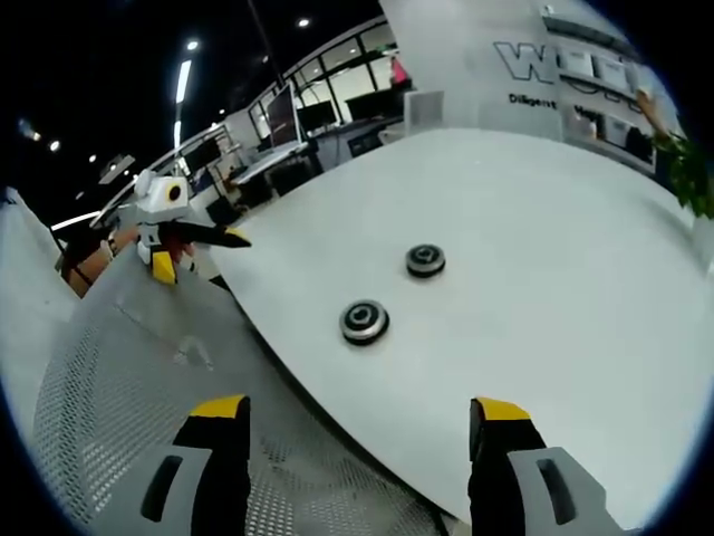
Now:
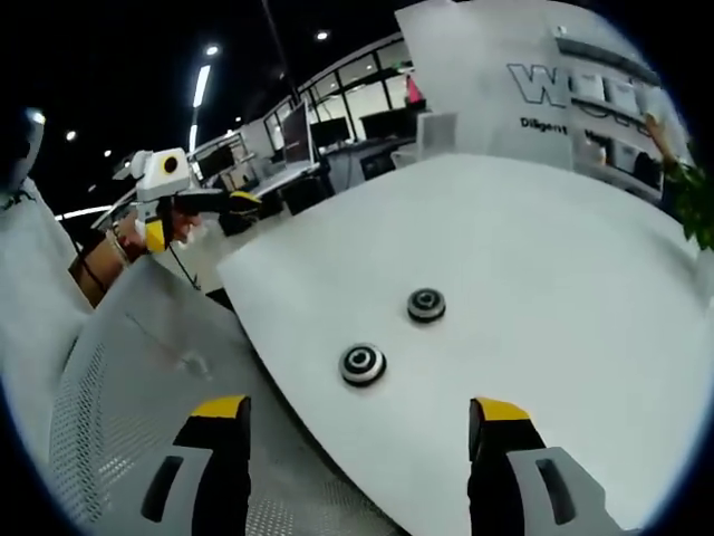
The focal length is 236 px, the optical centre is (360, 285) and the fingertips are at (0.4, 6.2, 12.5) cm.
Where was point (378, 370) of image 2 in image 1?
[381, 326]
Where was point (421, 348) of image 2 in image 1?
[421, 305]
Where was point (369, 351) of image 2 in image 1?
[371, 307]
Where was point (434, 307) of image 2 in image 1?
[433, 261]
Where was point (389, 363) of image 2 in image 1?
[392, 319]
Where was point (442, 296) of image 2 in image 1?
[441, 251]
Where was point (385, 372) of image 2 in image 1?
[387, 328]
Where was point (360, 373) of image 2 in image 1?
[362, 330]
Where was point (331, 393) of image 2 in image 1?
[333, 356]
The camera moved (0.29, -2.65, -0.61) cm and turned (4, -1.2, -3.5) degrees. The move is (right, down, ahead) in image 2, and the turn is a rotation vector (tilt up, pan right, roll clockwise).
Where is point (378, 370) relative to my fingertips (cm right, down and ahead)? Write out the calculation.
Match in image 1: (381, 326)
Lens distortion: too large to triangulate
Estimated depth ~ 19.9 cm
Right of the camera ~ 1.7 cm
Down from the camera ~ 7.5 cm
Offset = (right, down, depth) - fingertips = (1.7, 7.5, 19.9) - (0.4, 6.2, 12.5) = (1.3, 1.3, 7.4) cm
Between the fingers? no
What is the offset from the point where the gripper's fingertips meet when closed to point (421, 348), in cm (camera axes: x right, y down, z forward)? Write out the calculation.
Match in image 1: (421, 305)
Lens distortion: too large to triangulate
Estimated depth ~ 22.4 cm
Right of the camera ~ 6.1 cm
Down from the camera ~ 6.4 cm
Offset = (right, down, depth) - fingertips = (6.1, 6.4, 22.4) - (0.4, 6.2, 12.5) = (5.7, 0.2, 9.9) cm
Between the fingers? no
